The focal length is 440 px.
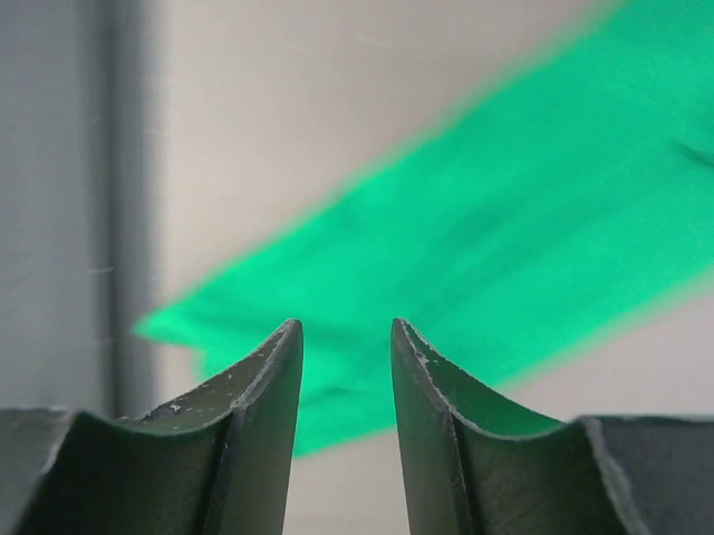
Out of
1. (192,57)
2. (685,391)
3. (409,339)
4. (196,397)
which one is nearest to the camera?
(196,397)

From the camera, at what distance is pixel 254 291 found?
0.30 metres

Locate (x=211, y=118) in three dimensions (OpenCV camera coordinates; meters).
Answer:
(-0.097, -0.102, 0.290)

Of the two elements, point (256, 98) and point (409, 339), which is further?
point (256, 98)

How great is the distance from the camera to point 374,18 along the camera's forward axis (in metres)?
0.28

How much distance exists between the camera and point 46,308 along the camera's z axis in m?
0.31

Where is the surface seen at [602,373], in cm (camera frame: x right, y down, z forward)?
(18.1, 7.6, 31.9)

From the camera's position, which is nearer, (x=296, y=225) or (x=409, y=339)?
(x=409, y=339)

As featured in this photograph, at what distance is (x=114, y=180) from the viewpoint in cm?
29.8

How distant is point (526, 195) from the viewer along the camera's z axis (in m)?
0.29

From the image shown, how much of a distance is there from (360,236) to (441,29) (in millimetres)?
144

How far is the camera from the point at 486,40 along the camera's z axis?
28.2 centimetres

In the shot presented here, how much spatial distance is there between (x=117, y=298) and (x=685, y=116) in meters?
0.41

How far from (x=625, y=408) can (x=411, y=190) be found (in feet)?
0.76

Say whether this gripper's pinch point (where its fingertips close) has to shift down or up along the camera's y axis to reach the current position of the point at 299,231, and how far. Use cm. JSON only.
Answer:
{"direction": "up", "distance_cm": 4.7}

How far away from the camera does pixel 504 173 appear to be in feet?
0.94

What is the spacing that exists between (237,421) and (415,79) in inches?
10.60

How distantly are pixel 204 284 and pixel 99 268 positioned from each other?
0.07m

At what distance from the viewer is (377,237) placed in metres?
0.30

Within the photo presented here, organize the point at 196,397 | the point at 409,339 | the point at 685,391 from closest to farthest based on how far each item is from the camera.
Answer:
1. the point at 196,397
2. the point at 409,339
3. the point at 685,391

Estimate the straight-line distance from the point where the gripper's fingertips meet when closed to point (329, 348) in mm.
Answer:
165

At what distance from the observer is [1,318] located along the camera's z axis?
308 mm

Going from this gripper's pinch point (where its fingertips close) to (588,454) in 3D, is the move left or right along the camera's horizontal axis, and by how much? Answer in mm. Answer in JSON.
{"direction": "right", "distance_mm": 21}

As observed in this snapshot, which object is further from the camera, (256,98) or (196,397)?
(256,98)

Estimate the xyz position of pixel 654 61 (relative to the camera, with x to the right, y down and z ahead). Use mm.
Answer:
(190, -134, 276)

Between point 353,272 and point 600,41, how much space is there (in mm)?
218

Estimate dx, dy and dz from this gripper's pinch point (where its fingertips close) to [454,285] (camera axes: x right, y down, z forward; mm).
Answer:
(71, -10, 153)
